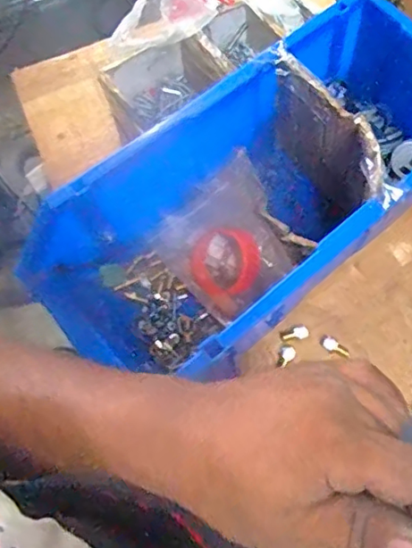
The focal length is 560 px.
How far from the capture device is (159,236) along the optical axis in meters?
0.619

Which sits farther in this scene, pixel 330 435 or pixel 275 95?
pixel 275 95

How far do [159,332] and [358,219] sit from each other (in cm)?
25.6

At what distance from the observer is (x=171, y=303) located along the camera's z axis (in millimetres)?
612

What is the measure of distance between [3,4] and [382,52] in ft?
4.438

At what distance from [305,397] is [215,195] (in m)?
0.392

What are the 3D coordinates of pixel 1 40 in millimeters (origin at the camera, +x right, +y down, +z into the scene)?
(-607, -694, 1639)

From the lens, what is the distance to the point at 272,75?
52.7 centimetres

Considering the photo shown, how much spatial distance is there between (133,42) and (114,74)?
4.6 centimetres

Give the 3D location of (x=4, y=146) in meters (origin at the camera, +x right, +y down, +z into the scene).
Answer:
(-0.572, -0.367, 1.618)

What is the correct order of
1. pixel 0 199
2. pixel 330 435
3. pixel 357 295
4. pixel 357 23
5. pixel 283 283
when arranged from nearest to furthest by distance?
pixel 330 435, pixel 283 283, pixel 357 23, pixel 357 295, pixel 0 199

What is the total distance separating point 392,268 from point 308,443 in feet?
1.362

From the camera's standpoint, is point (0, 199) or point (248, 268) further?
point (0, 199)

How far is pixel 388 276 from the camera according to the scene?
0.615m

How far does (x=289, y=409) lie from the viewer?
252 millimetres

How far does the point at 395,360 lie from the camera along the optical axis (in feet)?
1.901

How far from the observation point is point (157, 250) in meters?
0.622

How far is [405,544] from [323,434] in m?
0.050

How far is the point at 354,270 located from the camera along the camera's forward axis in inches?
24.36

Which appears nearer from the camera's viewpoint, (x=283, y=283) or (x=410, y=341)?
(x=283, y=283)

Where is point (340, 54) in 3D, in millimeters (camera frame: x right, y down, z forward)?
(146, -238, 573)

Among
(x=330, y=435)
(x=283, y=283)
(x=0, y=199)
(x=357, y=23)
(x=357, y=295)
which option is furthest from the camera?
(x=0, y=199)

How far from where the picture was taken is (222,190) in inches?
24.21
